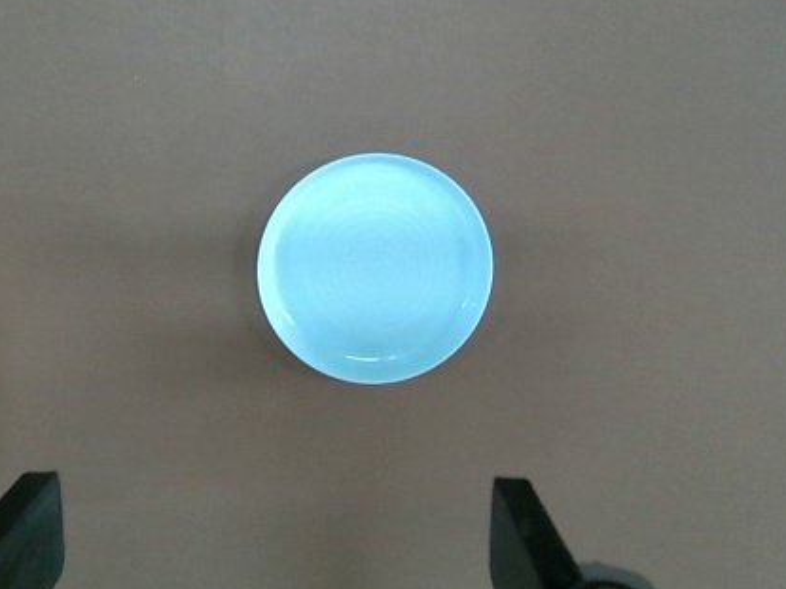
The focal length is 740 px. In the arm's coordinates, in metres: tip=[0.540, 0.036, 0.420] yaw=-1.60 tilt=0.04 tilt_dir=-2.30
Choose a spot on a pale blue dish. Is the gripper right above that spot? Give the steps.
Pale blue dish: pixel (375, 245)
Going straight down, the gripper lands at: (298, 230)
Offset right in the image ≈ 0.061 m
Offset up in the image ≈ -0.013 m
Image right, in the arm's axes = (cos(yaw), sin(yaw)) = (cos(-1.60), sin(-1.60)) = (-0.029, -1.000)
Image up, in the arm's axes = (-sin(yaw), cos(yaw)) = (1.000, -0.029)
Move = offset right × image right + offset up × image up = 0.061 × (-0.029, -1.000) + (-0.013) × (1.000, -0.029) = (-0.015, -0.061) m
New position = tip + move = (0.540, 0.036) + (-0.015, -0.061) = (0.525, -0.025) m
Length of the move = √((-0.015)² + (-0.061)²) = 0.063 m
Lined up (within 0.02 m)? 0.063 ≥ 0.02, so no
